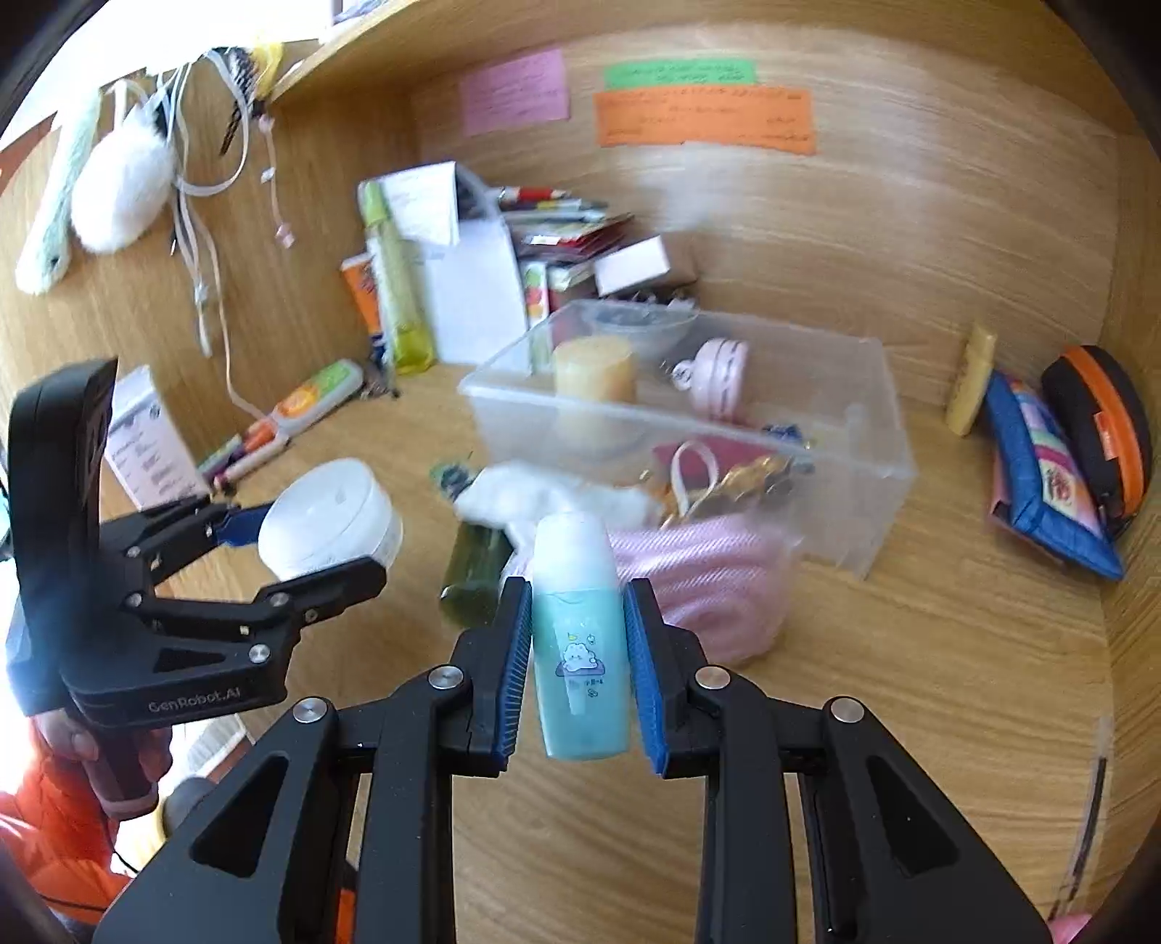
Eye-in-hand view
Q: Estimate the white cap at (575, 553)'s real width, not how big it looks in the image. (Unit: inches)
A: 0.9
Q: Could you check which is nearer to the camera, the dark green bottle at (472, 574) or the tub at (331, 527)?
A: tub
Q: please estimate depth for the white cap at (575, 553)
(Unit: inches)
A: 4.9
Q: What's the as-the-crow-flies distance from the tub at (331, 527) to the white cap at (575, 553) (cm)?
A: 10.0
